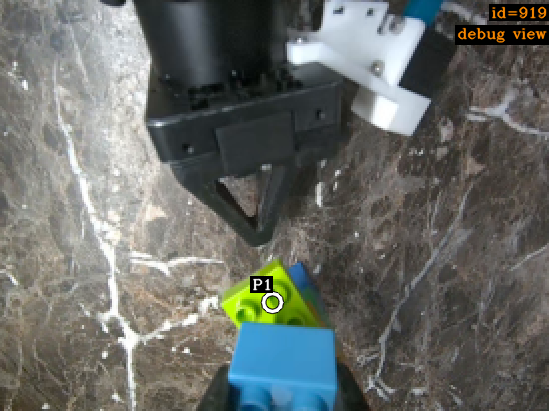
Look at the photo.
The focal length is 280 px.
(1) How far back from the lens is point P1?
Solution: about 11.5 cm
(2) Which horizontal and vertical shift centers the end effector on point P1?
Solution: 0.3 cm left, 0.8 cm up
